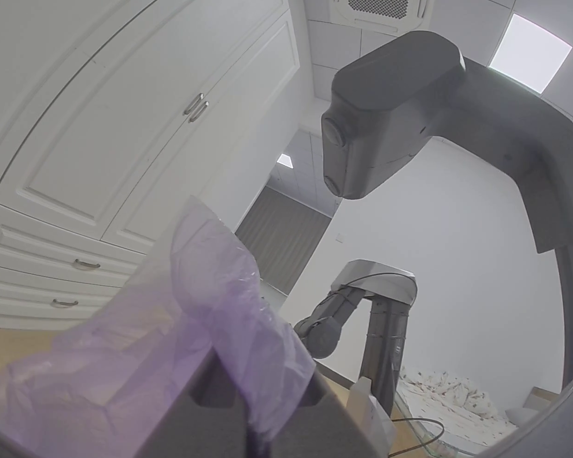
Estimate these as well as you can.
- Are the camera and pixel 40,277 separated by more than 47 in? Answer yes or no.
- no
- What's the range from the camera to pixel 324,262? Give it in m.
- 2.469 m
